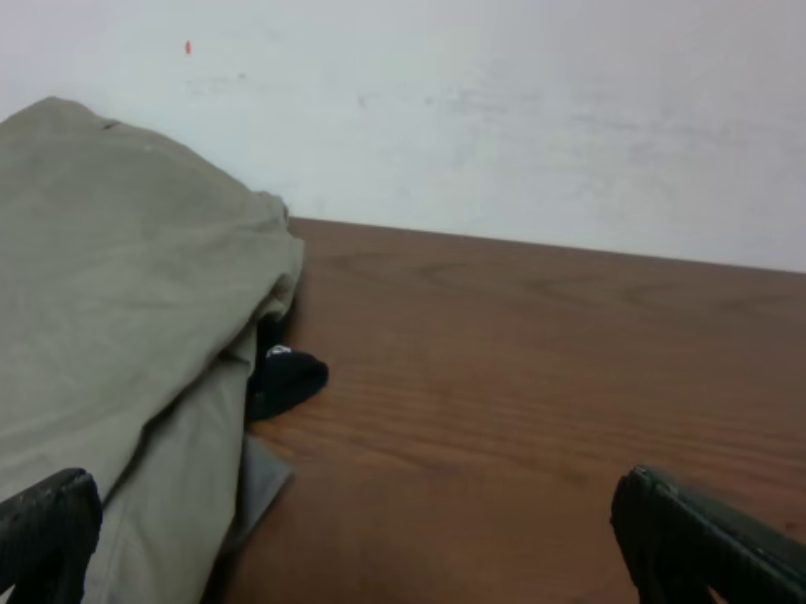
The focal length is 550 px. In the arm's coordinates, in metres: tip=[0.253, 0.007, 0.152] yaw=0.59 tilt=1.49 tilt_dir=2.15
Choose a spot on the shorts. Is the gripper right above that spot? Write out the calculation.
Shorts: at (37, 334)
Where the gripper would land: below the image
Gap right in the image: about -0.150 m
Gap up in the image: about 0.156 m
Image right, in the arm's axes = (cos(yaw), sin(yaw)) = (cos(0.59), sin(0.59)) = (0.831, 0.556)
Image up, in the arm's axes = (-sin(yaw), cos(yaw)) = (-0.556, 0.831)
Move = gap right * image right + gap up * image up = -0.150 * (0.831, 0.556) + 0.156 * (-0.556, 0.831) = (-0.211, 0.046) m
New position = tip + move = (0.253, 0.007) + (-0.211, 0.046) = (0.042, 0.053) m
Length of the move = sqrt((-0.211)^2 + 0.046^2) = 0.216 m
Lined up (within 0.02 m)? 0.216 >= 0.02, so no
